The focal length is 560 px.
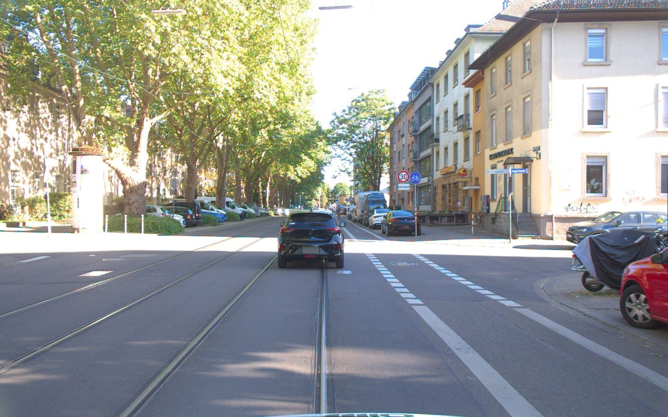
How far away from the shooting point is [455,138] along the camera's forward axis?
4639cm

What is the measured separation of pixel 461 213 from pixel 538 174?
685 inches

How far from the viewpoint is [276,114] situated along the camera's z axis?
4608 cm

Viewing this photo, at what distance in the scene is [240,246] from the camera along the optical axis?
21.9 m

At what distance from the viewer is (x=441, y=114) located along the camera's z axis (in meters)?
51.9

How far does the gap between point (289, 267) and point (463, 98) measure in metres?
32.8

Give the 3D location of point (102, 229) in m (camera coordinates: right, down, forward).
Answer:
(-12.11, 1.20, 28.65)

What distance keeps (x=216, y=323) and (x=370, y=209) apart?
4034 cm

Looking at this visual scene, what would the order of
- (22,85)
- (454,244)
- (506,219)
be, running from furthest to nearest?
1. (22,85)
2. (506,219)
3. (454,244)

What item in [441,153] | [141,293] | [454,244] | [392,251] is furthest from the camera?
[441,153]

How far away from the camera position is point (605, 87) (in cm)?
2583

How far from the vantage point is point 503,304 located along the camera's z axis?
9.30 m

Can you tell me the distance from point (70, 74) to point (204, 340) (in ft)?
103

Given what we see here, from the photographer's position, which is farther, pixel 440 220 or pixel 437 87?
pixel 437 87

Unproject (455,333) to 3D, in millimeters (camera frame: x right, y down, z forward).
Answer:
(1446, 1527, 6995)

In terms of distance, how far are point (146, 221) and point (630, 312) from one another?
87.7 feet

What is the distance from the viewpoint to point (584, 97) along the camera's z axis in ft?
85.0

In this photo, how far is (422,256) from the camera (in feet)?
59.4

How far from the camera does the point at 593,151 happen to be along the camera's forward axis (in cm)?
2588

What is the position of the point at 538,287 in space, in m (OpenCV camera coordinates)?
(4.20, 1.66, 11.87)

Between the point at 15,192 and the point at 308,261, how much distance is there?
1420 inches

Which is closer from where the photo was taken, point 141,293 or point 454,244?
point 141,293

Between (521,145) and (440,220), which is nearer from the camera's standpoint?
(521,145)
